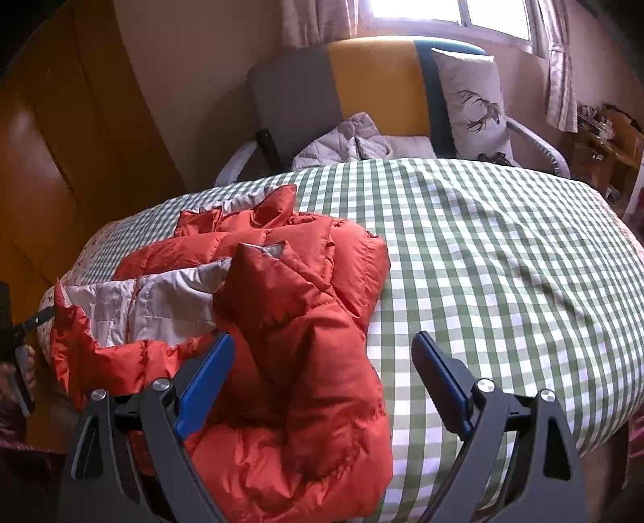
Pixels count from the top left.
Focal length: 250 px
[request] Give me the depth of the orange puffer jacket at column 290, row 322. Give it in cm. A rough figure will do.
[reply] 12
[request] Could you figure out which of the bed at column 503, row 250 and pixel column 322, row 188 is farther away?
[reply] pixel column 322, row 188
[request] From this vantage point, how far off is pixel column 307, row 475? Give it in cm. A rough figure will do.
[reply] 10
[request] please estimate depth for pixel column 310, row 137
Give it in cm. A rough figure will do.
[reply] 94
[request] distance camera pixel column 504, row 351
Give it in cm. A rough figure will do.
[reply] 19
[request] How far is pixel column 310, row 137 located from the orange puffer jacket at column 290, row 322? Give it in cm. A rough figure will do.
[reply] 100
